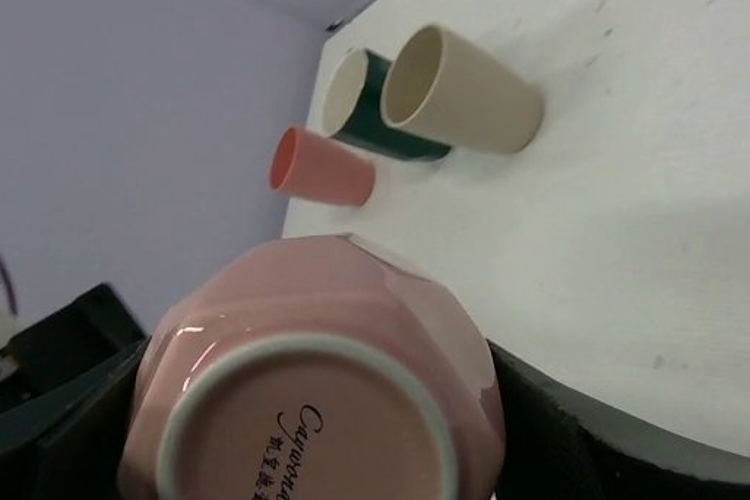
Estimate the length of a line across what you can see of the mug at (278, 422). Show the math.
Real size ≈ 6.5 cm
Edges: (130, 422), (502, 422)
Size in pixels = 502 - 130 = 372 px
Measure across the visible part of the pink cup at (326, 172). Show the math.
Real size ≈ 11.8 cm
Edges: (275, 155), (371, 187)
Size in pixels = sqrt((371 - 275)^2 + (187 - 155)^2) = 101 px
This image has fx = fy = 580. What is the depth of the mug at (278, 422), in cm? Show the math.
Distance = focal length * real size / size in pixels = 580 * 6.5 / 372 = 10.1 cm
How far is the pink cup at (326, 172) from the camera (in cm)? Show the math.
Distance = focal length * real size / size in pixels = 580 * 11.8 / 101 = 67.8 cm
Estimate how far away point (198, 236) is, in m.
0.887
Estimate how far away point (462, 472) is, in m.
0.094
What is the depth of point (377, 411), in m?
0.095
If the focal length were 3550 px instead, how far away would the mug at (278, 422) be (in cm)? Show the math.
Distance = focal length * real size / size in pixels = 3550 * 6.5 / 372 = 62.0 cm
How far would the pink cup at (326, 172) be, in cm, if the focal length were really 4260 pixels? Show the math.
Distance = focal length * real size / size in pixels = 4260 * 11.8 / 101 = 497.7 cm
